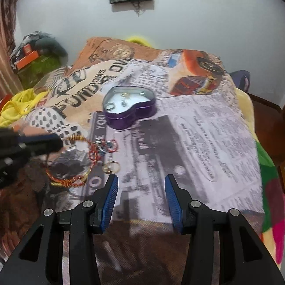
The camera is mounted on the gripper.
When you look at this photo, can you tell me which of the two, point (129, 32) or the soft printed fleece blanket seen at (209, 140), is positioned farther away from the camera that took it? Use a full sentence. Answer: Seen from the camera, of point (129, 32) and the soft printed fleece blanket seen at (209, 140) the further one is point (129, 32).
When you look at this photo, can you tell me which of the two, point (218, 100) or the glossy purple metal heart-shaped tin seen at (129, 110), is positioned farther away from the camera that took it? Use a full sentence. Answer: Seen from the camera, of point (218, 100) and the glossy purple metal heart-shaped tin seen at (129, 110) the further one is point (218, 100).
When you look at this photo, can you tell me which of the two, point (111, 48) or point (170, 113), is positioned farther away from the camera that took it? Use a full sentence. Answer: Seen from the camera, of point (111, 48) and point (170, 113) the further one is point (111, 48).
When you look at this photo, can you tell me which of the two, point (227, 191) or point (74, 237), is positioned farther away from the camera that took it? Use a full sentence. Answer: Seen from the camera, of point (227, 191) and point (74, 237) the further one is point (227, 191).
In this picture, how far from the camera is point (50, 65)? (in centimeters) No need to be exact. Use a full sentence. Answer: From the lens, point (50, 65) is about 116 cm away.
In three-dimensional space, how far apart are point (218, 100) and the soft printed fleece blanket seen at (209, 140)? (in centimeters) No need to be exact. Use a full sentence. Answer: As the crow flies, point (218, 100) to the soft printed fleece blanket seen at (209, 140) is 15 cm.
